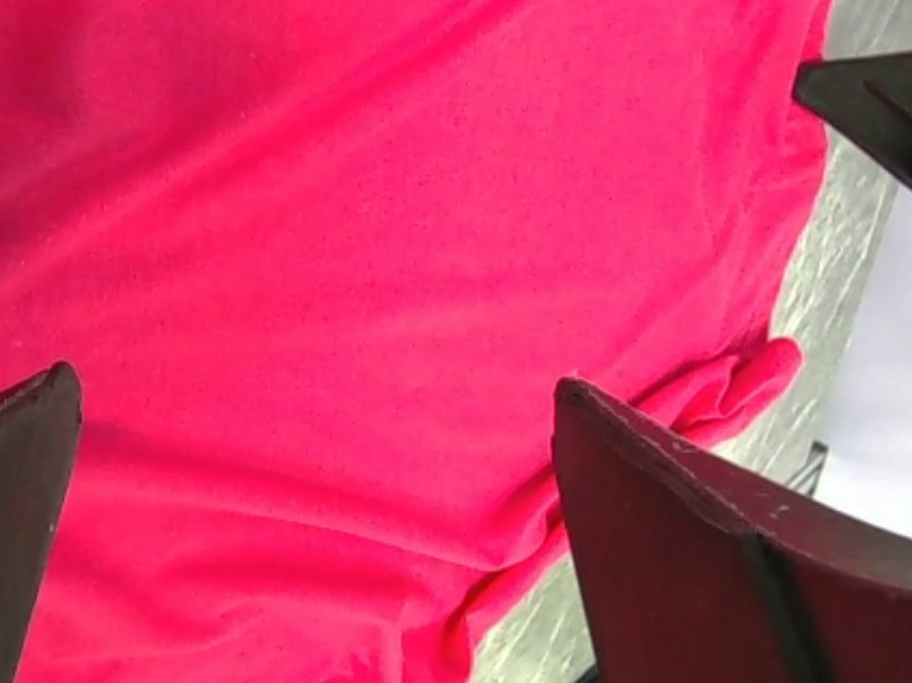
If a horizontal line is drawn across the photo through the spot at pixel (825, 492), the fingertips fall above it.
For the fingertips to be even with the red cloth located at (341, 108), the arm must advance 4.0 in.
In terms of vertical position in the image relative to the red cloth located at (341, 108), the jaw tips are further down.
